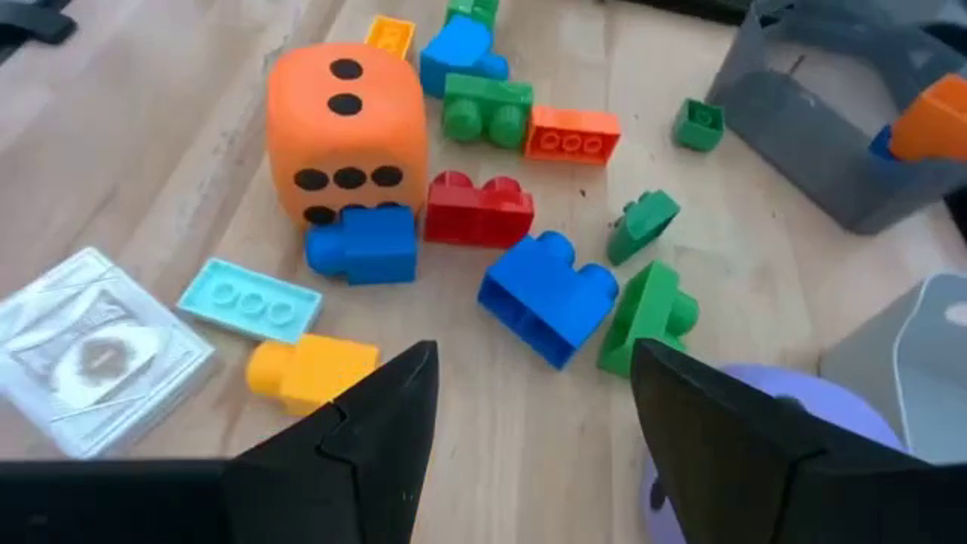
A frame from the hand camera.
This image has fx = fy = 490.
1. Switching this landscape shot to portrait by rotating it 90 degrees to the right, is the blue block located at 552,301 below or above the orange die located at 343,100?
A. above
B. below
B. below
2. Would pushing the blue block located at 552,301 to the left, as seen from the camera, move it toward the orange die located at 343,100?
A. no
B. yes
B. yes
